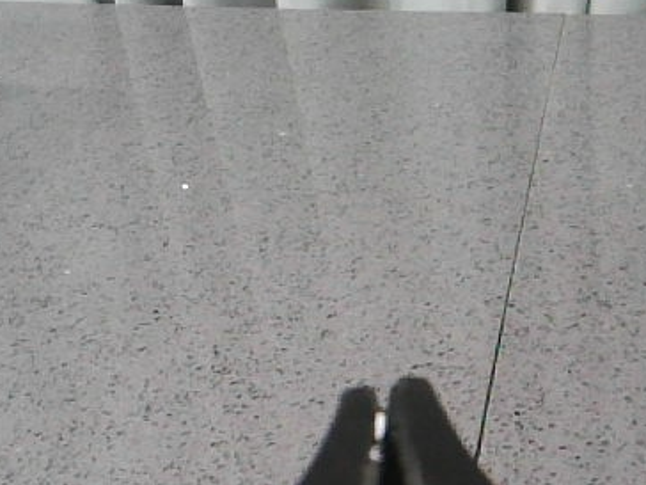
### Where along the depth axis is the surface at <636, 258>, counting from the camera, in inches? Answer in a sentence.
The z-distance from the camera to the surface at <636, 258> is 15.8 in.

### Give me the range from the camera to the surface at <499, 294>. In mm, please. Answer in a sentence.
Measured from the camera, the surface at <499, 294> is 392 mm away.

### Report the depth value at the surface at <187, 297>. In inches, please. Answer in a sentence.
Measured from the camera, the surface at <187, 297> is 16.4 in away.

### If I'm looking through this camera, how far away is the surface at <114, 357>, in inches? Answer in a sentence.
The camera sees the surface at <114, 357> at a depth of 15.3 in.

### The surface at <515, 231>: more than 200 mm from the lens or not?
Yes.

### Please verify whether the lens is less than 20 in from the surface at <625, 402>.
Yes.

